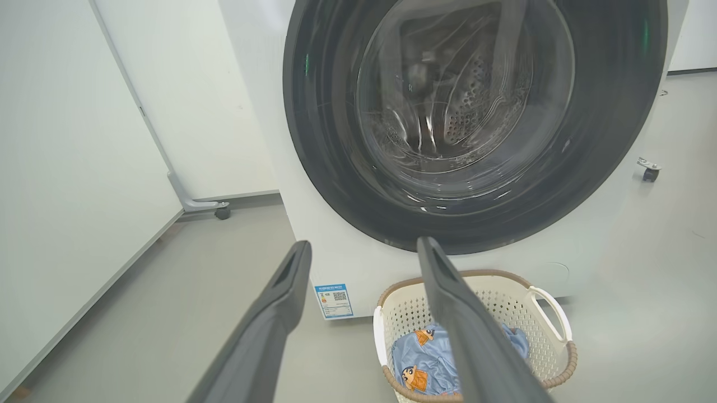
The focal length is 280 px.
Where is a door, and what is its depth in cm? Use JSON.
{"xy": [325, 185], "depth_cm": 42.3}
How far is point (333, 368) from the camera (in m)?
0.55
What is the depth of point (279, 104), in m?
0.39
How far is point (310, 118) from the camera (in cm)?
37.7
